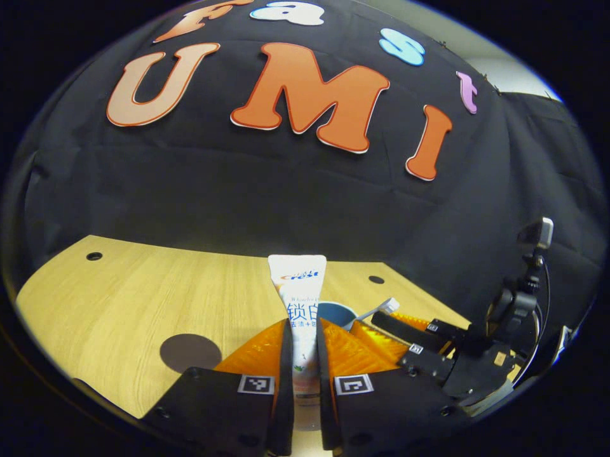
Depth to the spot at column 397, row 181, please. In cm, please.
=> Maybe 58.8 centimetres.
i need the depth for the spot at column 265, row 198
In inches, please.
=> Its depth is about 20.0 inches.
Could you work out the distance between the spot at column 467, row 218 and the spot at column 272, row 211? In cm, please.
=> About 75.6 centimetres.
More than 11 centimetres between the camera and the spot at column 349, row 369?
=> No
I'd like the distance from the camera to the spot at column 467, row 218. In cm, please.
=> About 63.7 centimetres from the camera.
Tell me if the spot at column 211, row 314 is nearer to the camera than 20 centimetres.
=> No
